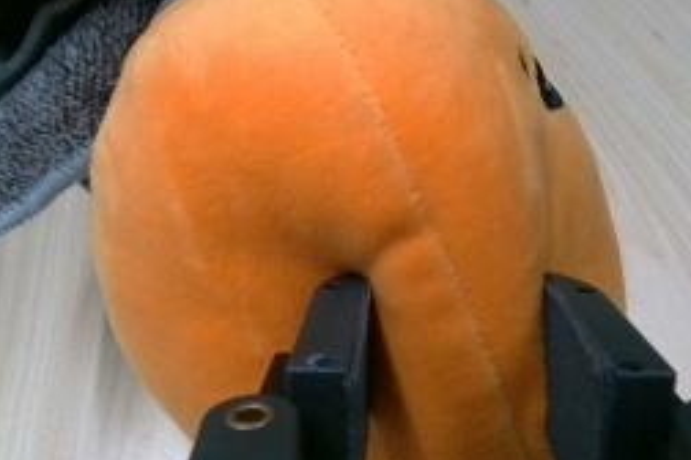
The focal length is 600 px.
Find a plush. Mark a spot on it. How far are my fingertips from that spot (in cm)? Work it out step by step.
Where the fingertips would meet: pixel (441, 311), depth: about 11.2 cm
Plush: pixel (341, 135), depth: about 8.4 cm
Forward = object depth - fingertip depth = 8.4 - 11.2 = -2.8 cm
Right of the fingertips: about -1.6 cm
Down from the fingertips: about -2.7 cm
Distance = sqrt(forward^2 + right^2 + down^2) = sqrt((-2.8)^2 + (-1.6)^2 + (-2.7)^2) = 4.2 cm
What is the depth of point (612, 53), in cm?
32.2
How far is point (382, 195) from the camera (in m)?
0.086
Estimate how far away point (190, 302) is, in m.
0.096
